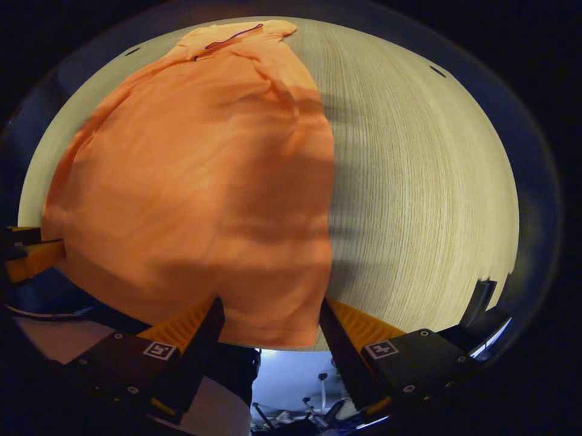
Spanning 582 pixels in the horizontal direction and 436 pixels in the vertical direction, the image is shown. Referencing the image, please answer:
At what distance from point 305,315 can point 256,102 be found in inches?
7.68

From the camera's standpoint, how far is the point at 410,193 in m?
0.147

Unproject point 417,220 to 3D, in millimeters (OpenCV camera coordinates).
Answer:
(110, 1, 144)

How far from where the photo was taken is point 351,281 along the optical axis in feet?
0.443

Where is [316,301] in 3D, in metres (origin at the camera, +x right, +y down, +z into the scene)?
(0.020, 0.068, 0.129)

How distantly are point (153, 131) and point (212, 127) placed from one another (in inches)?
2.27

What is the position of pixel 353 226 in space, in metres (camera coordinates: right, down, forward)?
(0.047, 0.007, 0.140)

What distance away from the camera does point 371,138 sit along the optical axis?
0.151 metres

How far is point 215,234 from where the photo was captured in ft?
0.401

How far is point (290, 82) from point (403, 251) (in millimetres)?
202

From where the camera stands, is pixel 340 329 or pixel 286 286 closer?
pixel 340 329

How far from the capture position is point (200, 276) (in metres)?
0.120

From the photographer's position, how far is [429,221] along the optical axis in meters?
0.145

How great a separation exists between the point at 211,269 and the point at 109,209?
111mm

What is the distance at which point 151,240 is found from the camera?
0.117 meters

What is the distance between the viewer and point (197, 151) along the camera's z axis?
0.406 feet

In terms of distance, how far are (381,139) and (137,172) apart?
0.212 metres

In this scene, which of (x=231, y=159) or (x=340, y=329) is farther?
(x=231, y=159)

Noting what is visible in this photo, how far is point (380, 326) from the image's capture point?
0.092 metres

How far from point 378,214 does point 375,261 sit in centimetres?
4.1

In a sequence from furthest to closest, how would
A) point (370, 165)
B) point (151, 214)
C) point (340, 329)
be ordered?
point (370, 165), point (151, 214), point (340, 329)

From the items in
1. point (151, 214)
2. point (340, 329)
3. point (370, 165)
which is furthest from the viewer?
point (370, 165)

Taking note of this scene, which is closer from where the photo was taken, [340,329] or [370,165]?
[340,329]
